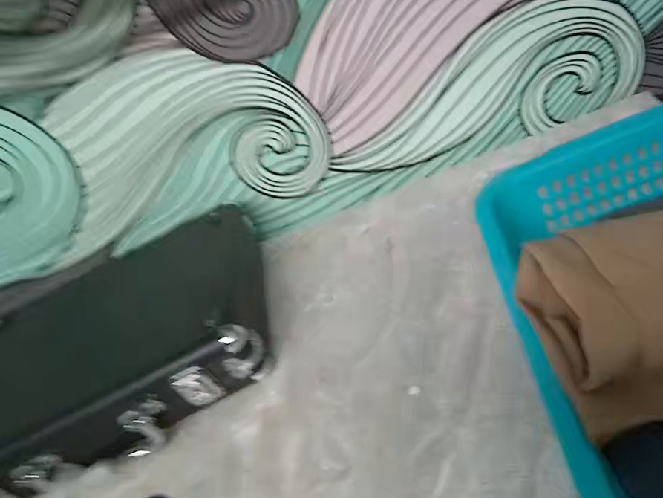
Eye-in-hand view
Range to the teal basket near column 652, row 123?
0.334 m.

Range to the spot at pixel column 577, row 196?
0.365 m.

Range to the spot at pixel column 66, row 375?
0.472 m.

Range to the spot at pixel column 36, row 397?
0.468 m.

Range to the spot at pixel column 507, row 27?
0.478 m.

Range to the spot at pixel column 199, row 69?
0.509 m.

